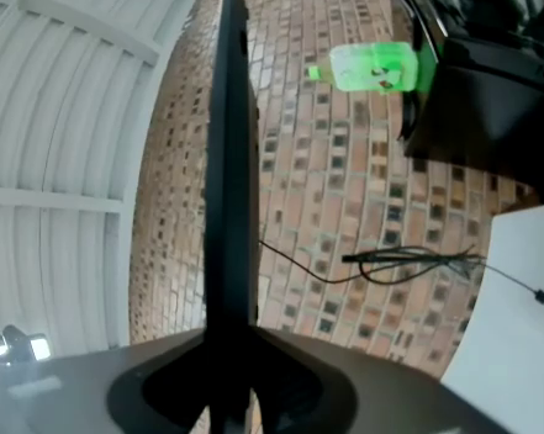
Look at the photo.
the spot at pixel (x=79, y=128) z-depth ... 0.98 metres
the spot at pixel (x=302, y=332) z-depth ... 0.57 metres
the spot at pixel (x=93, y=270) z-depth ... 1.13 metres
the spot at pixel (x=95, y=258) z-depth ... 1.15 metres
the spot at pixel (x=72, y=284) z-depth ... 0.96 metres
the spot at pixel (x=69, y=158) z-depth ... 0.94 metres
